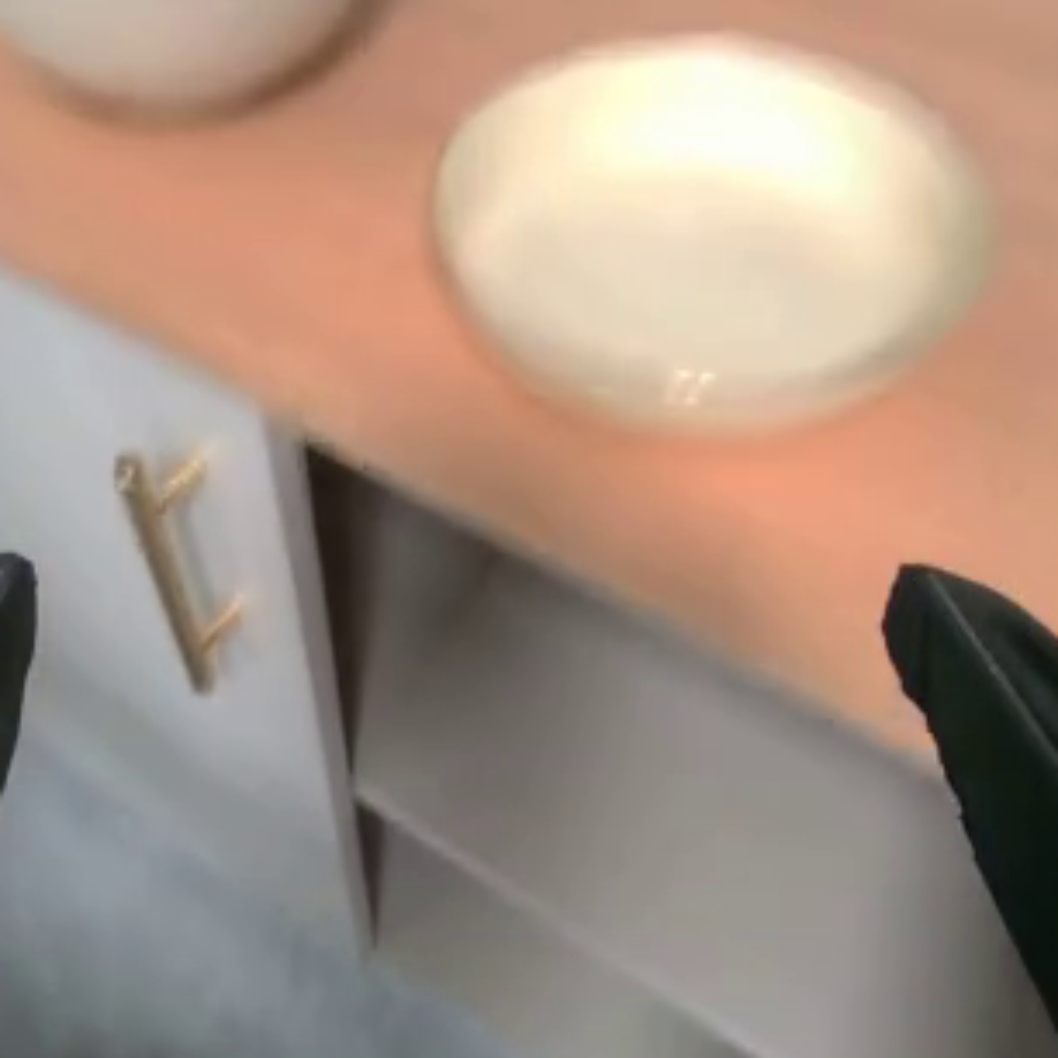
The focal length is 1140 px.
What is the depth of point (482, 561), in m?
0.70
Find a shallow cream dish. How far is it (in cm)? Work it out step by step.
Location: (713, 229)
Edge pixels: (455, 284), (969, 173)
Apparent size = √((969 - 455)² + (284 - 173)²) = 526 px
Physical size ≈ 14.7 cm
Distance from the camera = focal length × physical size / apparent size = 1140 × 14.7 / 526 = 31.9 cm
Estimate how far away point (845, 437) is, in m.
0.30
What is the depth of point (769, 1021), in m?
0.57
